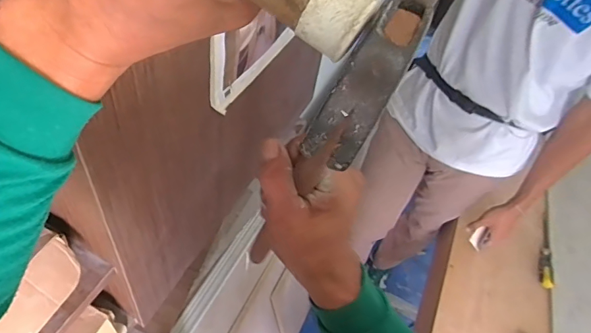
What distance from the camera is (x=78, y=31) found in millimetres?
191

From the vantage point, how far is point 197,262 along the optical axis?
997 mm

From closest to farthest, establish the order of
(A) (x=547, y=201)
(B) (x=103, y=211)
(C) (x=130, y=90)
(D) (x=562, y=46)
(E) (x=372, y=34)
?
(E) (x=372, y=34) → (C) (x=130, y=90) → (B) (x=103, y=211) → (D) (x=562, y=46) → (A) (x=547, y=201)

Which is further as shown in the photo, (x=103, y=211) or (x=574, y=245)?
(x=574, y=245)

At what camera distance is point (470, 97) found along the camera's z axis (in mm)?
1026

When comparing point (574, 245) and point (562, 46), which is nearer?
point (562, 46)

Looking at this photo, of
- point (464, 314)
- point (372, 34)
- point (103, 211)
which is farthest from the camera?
point (464, 314)

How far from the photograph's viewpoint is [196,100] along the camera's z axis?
0.619 meters

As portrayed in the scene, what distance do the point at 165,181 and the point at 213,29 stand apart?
1.508 feet

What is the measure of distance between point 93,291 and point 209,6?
0.595 m

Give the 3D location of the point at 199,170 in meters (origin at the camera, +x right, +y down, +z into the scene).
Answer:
(-0.173, 0.006, 0.746)

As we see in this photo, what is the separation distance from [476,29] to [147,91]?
0.751m

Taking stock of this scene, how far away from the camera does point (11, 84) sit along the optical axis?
0.187 metres

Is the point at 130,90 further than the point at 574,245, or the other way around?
the point at 574,245

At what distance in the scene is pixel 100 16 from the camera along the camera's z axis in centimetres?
18.7

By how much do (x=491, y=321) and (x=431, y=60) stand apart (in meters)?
0.653

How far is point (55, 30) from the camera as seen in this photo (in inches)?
7.54

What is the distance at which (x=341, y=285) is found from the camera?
0.378 metres

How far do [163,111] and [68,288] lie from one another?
285 mm

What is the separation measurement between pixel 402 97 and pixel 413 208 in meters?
0.438

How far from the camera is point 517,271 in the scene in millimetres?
1209

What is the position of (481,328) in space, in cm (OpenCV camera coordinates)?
(43.4, 38.4, 111.3)

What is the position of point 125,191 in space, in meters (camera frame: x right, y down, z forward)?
(-0.225, 0.033, 0.540)
